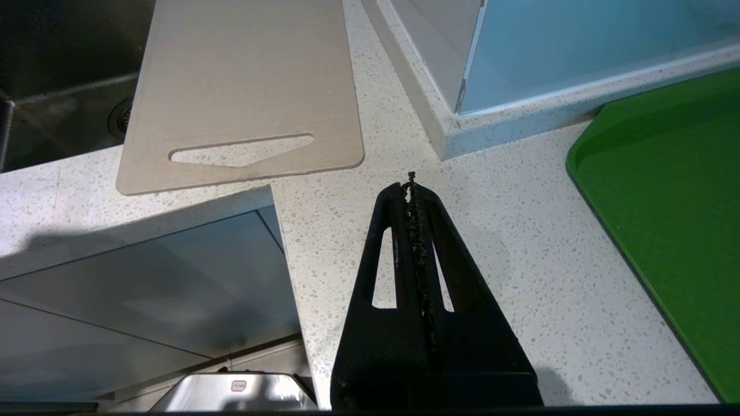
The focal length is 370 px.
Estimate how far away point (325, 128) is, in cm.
36.8
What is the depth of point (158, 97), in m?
0.400
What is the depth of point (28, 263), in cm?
35.1
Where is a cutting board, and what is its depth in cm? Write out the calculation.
Pixel: (245, 77)
Opposite edges: (134, 98), (351, 71)
Size in pixels = sqrt((351 - 134)^2 + (98 - 71)^2) = 219 px
Real size: about 23.7 cm
Depth = focal length * real size / size in pixels = 370 * 23.7 / 219 = 40.0 cm
